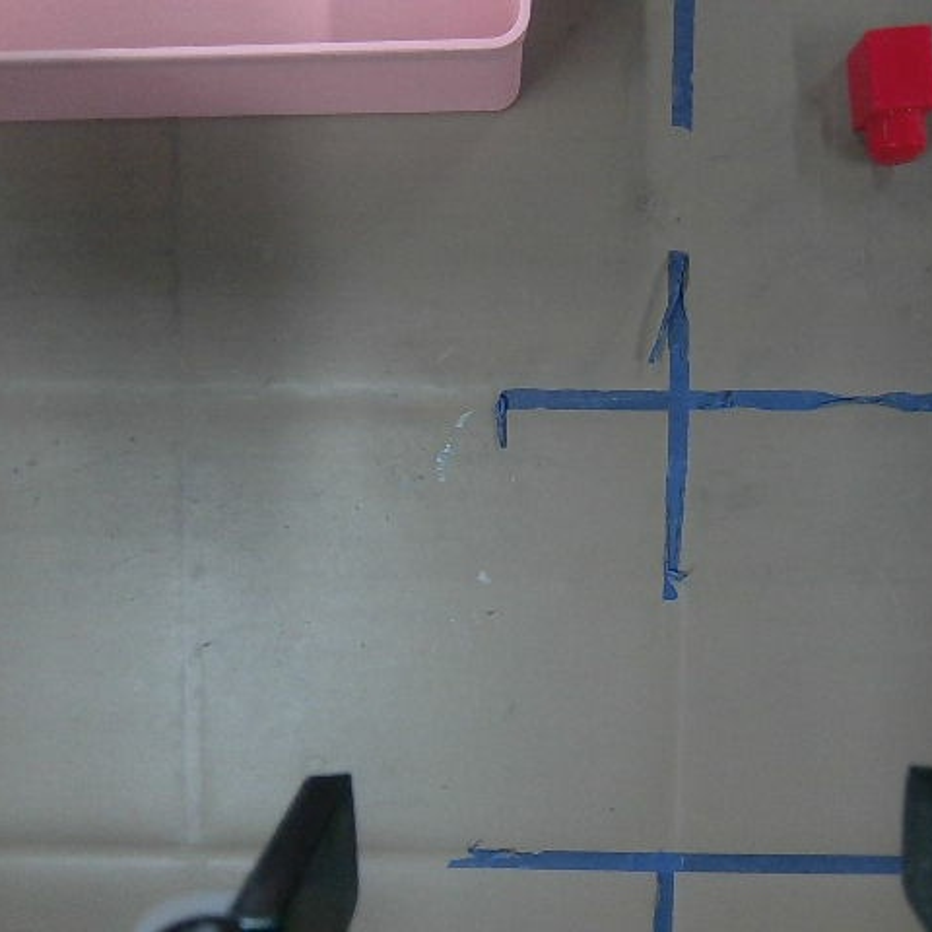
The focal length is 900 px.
For the TCP to aim directly at the red block at pixel (892,86), the required in-plane correction is 138 millimeters right and 205 millimeters up.
The approach-axis offset between the TCP and the red block at pixel (892,86) is 273 millimeters.
